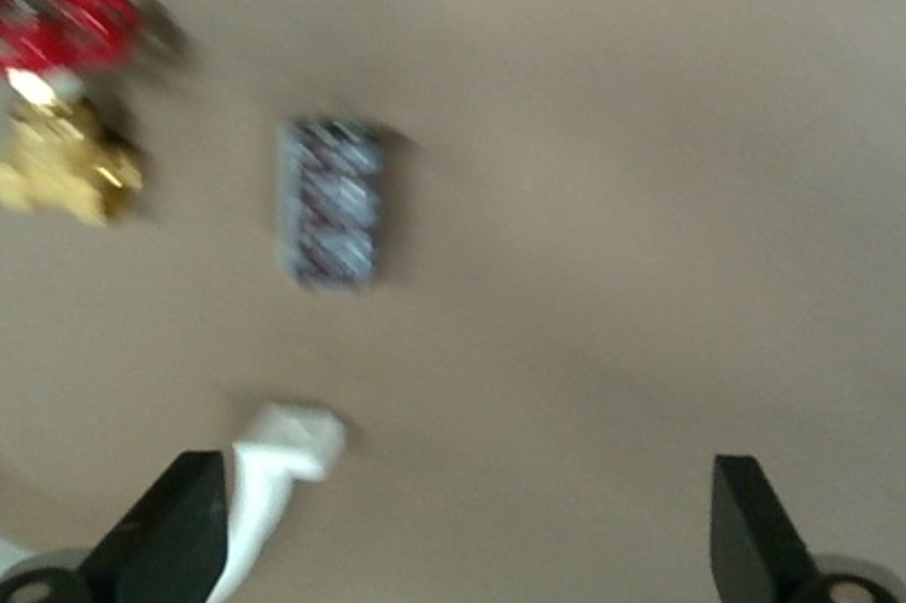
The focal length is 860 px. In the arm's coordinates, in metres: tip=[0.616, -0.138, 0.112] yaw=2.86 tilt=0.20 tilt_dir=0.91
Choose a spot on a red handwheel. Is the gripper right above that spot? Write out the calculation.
Red handwheel: pixel (69, 20)
Going straight down, the gripper lands at: (516, 272)
Offset right in the image ≈ -0.118 m
Offset up in the image ≈ 0.085 m
Image right, in the arm's axes = (cos(yaw), sin(yaw)) = (cos(2.86), sin(2.86)) = (-0.961, 0.278)
Image up, in the arm's axes = (-sin(yaw), cos(yaw)) = (-0.278, -0.961)
Move = offset right * image right + offset up * image up = -0.118 * (-0.961, 0.278) + 0.085 * (-0.278, -0.961) = (0.090, -0.114) m
Target = tip + move = (0.616, -0.138) + (0.090, -0.114) = (0.706, -0.252) m
Length of the move = sqrt(0.090^2 + (-0.114)^2) = 0.145 m
Lined up (within 0.02 m)? 0.145 >= 0.02, so no
